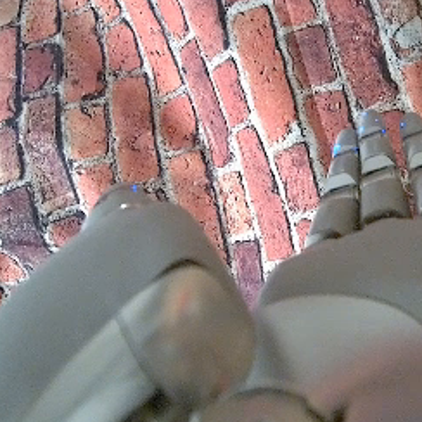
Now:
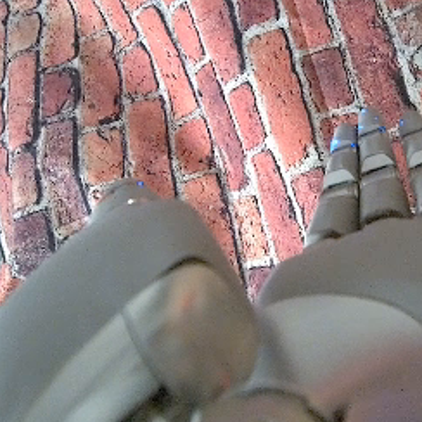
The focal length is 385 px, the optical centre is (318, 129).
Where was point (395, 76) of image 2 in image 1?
[377, 54]
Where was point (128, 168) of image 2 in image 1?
[112, 144]
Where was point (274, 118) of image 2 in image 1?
[257, 94]
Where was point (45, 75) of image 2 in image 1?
[27, 51]
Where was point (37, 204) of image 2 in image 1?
[19, 180]
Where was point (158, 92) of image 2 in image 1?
[142, 69]
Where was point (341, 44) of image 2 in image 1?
[324, 21]
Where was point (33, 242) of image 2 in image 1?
[16, 217]
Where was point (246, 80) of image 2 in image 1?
[230, 57]
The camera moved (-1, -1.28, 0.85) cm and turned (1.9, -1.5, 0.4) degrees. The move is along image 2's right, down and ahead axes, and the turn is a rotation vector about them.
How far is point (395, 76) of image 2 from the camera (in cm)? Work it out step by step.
Match in image 1: (377, 54)
Lens distortion: small, but non-square pixels can throw off triangulation
Depth by eye ~ 52.4 cm
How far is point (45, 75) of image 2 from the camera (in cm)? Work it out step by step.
Match in image 1: (27, 51)
Lens distortion: small, but non-square pixels can throw off triangulation
Depth by eye ~ 68.4 cm
